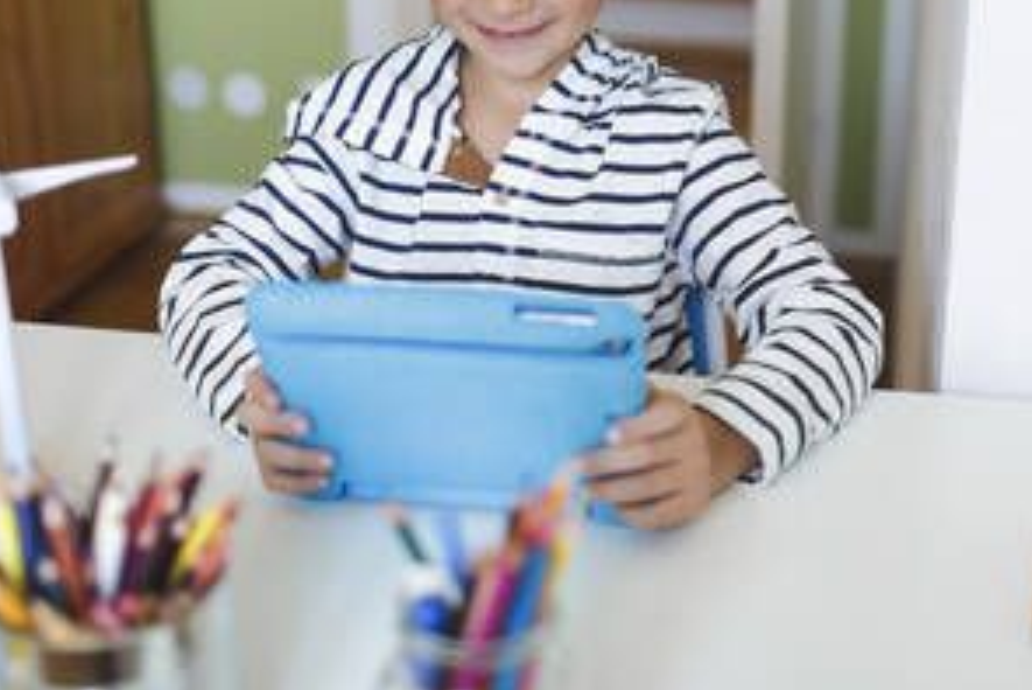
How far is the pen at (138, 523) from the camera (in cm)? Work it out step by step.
Edges: (157, 456), (115, 594)
Real size across the view ≈ 5.8 cm
Size in pixels = √((157 − 115)² + (594 − 456)²) = 144 px
Focal length ≈ 1550 px
Distance = focal length × real size ÷ size in pixels = 1550 × 5.8 ÷ 144 = 62.4 cm
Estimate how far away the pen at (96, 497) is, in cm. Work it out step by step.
Edges: (113, 451), (81, 543)
Real size across the view ≈ 4.0 cm
Size in pixels = √((113 − 81)² + (543 − 451)²) = 97 px
Distance = focal length × real size ÷ size in pixels = 1550 × 4.0 ÷ 97 = 63.9 cm
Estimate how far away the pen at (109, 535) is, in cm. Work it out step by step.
Edges: (117, 471), (101, 599)
Real size across the view ≈ 5.1 cm
Size in pixels = √((117 − 101)² + (599 − 471)²) = 129 px
Distance = focal length × real size ÷ size in pixels = 1550 × 5.1 ÷ 129 = 61.3 cm
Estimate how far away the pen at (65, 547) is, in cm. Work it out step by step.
Edges: (46, 491), (86, 615)
Real size across the view ≈ 5.2 cm
Size in pixels = √((86 − 46)² + (615 − 491)²) = 130 px
Distance = focal length × real size ÷ size in pixels = 1550 × 5.2 ÷ 130 = 62.0 cm
